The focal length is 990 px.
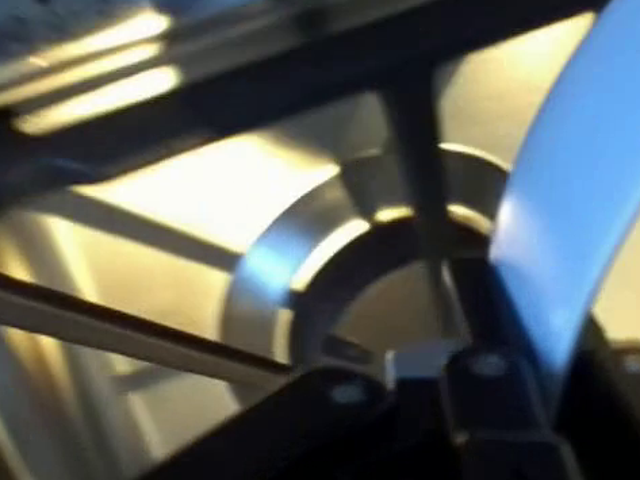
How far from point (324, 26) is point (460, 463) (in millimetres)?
169

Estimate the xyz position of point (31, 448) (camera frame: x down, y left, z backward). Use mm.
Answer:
(62, 85, -295)

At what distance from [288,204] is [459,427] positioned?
0.214 metres

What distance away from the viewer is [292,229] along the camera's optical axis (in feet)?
1.048

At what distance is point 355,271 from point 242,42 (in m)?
0.102

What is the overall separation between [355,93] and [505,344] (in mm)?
130

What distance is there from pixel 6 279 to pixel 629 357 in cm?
16.8

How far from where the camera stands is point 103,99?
0.242 m

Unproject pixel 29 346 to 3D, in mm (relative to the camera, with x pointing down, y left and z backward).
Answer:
(30, 82, -282)

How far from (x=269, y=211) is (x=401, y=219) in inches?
1.67

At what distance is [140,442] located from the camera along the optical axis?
342 millimetres

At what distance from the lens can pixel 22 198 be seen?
0.782ft

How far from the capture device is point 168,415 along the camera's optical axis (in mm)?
346

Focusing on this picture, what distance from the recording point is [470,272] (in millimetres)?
158

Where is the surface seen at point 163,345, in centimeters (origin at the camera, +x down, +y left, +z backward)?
(2.8, 4.2, -26.8)

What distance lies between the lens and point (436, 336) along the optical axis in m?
0.342

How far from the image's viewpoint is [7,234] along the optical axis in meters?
0.253

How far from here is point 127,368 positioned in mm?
325
